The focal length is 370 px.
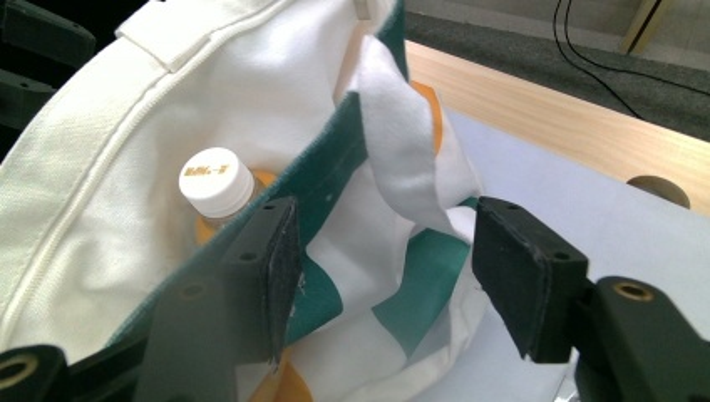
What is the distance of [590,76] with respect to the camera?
1.264 meters

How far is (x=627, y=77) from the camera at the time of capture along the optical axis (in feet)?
4.046

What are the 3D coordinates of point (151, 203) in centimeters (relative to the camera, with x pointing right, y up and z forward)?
(-9.9, -0.2, 17.7)

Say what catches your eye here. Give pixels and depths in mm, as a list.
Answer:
- white-capped bottle (216, 185): 158 mm

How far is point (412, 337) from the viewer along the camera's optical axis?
0.825 ft

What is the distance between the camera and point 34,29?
194 mm

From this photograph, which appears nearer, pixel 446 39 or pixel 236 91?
pixel 236 91

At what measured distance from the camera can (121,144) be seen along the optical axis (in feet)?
0.516

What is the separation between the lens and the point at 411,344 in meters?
0.250

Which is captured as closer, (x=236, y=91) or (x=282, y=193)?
(x=282, y=193)

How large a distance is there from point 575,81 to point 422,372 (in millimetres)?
1362

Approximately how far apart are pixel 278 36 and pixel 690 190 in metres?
0.370

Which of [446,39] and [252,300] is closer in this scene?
[252,300]

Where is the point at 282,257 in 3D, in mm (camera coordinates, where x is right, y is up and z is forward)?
(-16, -13, 81)

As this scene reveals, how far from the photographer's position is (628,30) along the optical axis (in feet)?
4.207

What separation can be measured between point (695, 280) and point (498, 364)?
0.158m

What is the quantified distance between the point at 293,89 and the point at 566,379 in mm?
254

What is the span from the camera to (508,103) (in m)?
0.399
